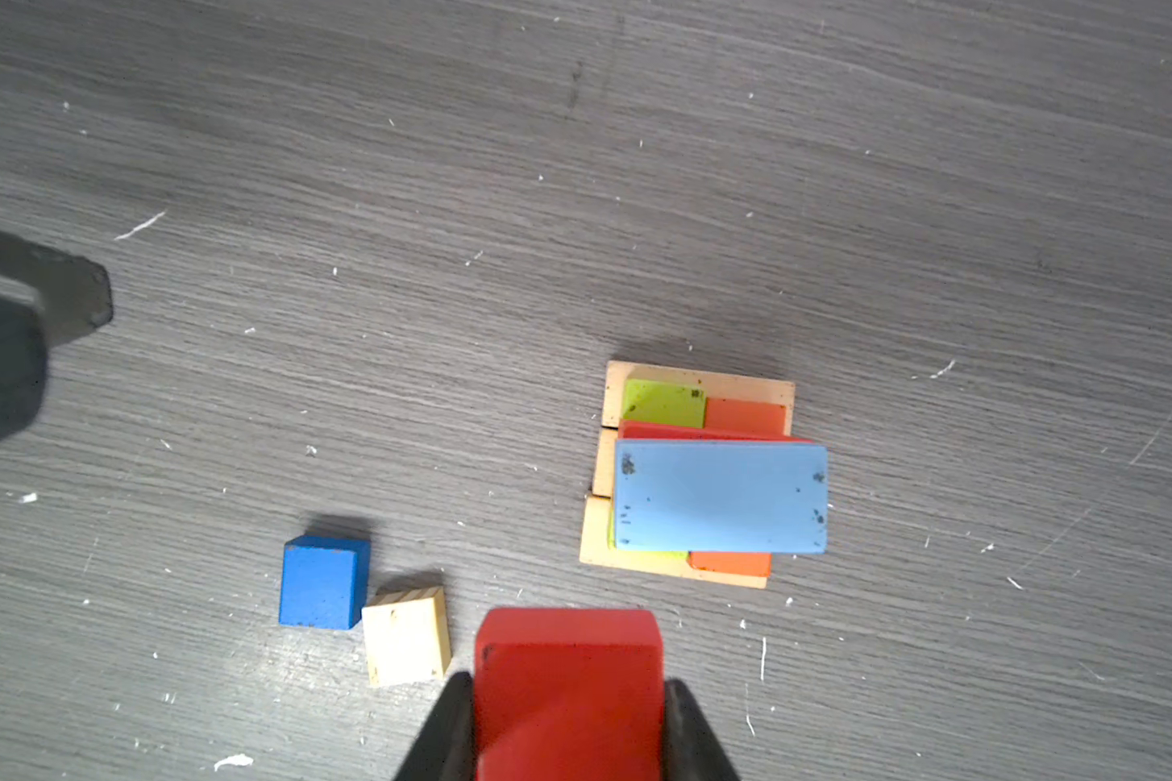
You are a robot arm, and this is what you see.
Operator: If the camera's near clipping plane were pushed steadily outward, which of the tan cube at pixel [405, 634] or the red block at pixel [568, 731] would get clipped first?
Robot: the red block
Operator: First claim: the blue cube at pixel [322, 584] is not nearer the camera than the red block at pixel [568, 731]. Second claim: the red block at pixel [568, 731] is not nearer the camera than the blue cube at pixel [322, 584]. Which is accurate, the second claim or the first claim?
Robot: the first claim
